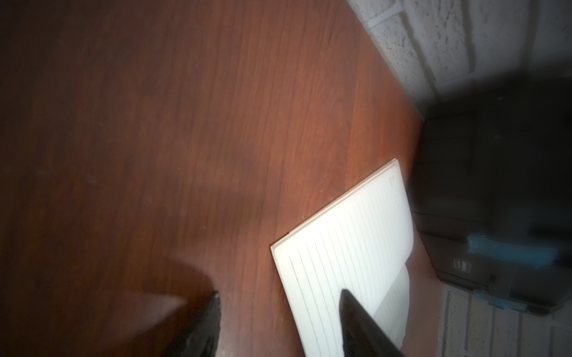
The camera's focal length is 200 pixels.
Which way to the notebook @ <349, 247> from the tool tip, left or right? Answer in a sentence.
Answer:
Relative to my fingers, the notebook @ <349, 247> is on my right.
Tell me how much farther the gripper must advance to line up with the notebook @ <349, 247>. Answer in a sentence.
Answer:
Only counting the approach direction, the notebook @ <349, 247> is forward of the fingertip plane by 7.5 centimetres.
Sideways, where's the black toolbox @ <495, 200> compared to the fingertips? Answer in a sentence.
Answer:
Measured left/right from the fingertips, the black toolbox @ <495, 200> sits 22.9 centimetres to the right.
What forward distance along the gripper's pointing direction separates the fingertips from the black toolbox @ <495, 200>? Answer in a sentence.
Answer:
Along the gripper's pointing direction, the black toolbox @ <495, 200> lies ahead of the fingertips by 12.1 centimetres.
